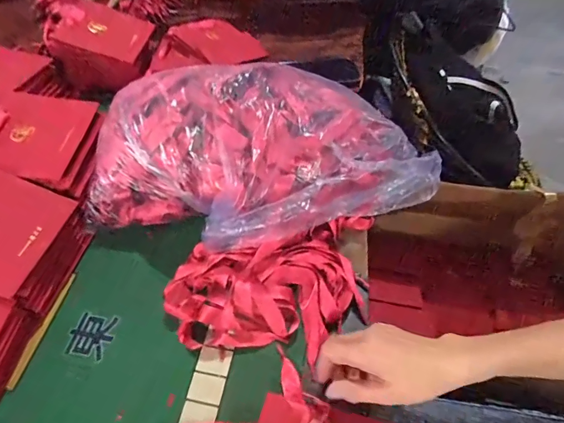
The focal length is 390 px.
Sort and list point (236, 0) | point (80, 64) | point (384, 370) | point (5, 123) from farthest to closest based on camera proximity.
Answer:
1. point (236, 0)
2. point (80, 64)
3. point (5, 123)
4. point (384, 370)

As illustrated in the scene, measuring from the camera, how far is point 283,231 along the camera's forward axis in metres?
0.463

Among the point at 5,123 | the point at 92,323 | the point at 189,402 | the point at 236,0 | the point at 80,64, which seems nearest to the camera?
the point at 189,402

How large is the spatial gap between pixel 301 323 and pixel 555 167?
117.3cm

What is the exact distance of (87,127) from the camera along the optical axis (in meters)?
0.554

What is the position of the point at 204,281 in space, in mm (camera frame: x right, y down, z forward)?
(-101, 91, 510)

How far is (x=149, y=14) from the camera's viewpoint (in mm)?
907

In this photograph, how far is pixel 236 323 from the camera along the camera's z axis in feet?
1.544

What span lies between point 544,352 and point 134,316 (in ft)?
1.671

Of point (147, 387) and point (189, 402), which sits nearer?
point (189, 402)

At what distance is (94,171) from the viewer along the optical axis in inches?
20.71

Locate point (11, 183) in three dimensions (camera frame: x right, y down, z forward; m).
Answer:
(-0.348, -0.036, 0.504)

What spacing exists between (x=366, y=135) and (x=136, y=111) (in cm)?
29.2

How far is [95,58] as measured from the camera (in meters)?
0.694

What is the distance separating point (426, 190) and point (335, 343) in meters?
0.241

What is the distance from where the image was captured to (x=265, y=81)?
1.566 feet

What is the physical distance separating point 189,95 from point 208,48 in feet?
1.139

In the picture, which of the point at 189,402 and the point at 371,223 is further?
the point at 371,223

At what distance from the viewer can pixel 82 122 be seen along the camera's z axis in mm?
554

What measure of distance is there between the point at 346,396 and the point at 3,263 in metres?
0.415

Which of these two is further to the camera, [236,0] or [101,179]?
[236,0]

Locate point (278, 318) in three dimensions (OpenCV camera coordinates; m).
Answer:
(-0.004, 0.130, 0.474)

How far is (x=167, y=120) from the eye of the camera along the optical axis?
0.469m
